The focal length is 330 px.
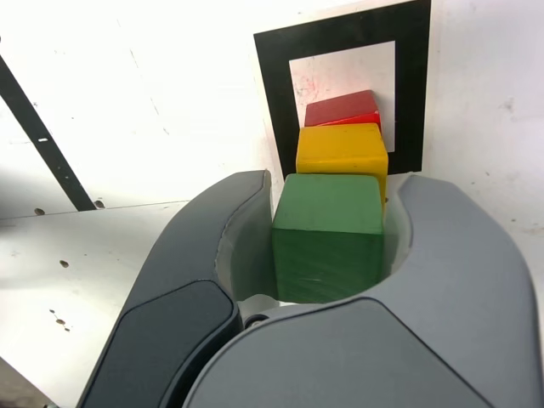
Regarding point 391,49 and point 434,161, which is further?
point 434,161

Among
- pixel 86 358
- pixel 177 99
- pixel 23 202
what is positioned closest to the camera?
pixel 177 99

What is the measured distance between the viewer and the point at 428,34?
183mm

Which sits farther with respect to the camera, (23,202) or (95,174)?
(23,202)

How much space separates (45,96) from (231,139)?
136 millimetres

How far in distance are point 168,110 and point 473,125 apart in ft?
0.659

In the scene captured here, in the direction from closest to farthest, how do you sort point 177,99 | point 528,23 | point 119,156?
point 528,23, point 177,99, point 119,156

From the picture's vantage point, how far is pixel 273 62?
0.202m

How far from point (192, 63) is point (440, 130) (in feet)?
0.540

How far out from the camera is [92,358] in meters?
0.456

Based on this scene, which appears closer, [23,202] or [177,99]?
[177,99]

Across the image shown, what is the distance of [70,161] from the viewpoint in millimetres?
264

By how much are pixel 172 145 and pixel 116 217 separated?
97 mm

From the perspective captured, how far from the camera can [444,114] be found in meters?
0.207

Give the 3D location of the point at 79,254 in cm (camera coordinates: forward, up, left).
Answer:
(33.0, -5.0, 19.0)

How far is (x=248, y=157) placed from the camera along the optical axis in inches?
9.54

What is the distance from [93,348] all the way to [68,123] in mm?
328

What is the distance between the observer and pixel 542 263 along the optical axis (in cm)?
26.4

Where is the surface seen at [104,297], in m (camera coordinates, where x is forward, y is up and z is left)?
(0.368, -0.104, 0.185)

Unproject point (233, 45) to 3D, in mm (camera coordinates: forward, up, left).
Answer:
(199, 96, 22)

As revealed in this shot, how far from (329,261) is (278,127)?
13.0 centimetres

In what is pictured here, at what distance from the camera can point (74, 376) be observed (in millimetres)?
497

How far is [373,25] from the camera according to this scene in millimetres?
184
